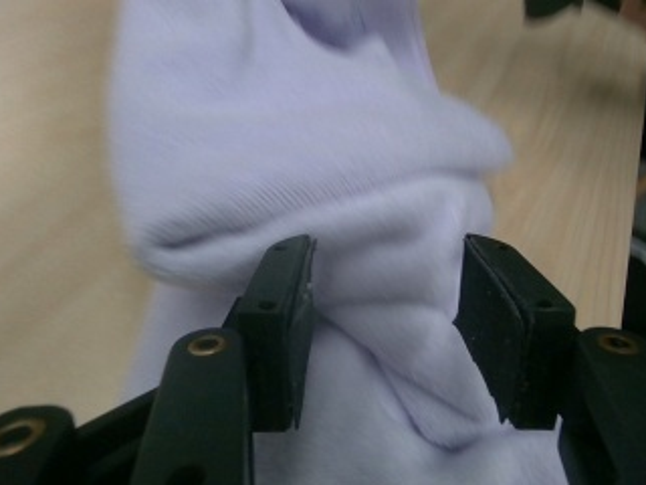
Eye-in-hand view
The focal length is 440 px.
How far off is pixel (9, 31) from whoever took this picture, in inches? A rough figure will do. approximately 9 inches
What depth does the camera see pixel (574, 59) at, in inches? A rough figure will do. approximately 14 inches
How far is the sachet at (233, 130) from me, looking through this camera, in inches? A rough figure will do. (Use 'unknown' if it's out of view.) unknown
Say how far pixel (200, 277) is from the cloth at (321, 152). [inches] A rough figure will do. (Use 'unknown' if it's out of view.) approximately 2 inches
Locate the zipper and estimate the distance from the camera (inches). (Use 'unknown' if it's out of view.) unknown
